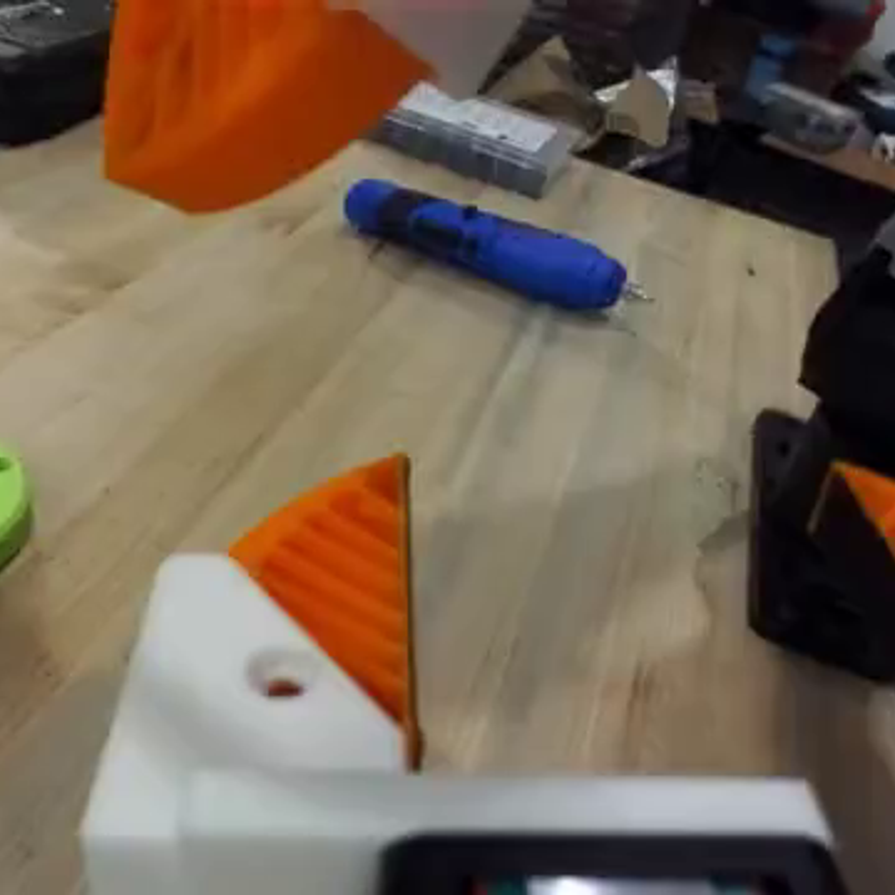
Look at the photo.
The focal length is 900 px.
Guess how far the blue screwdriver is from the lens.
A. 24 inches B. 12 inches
A
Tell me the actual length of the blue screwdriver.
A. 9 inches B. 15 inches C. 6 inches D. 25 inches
A
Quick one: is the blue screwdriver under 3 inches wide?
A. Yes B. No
A
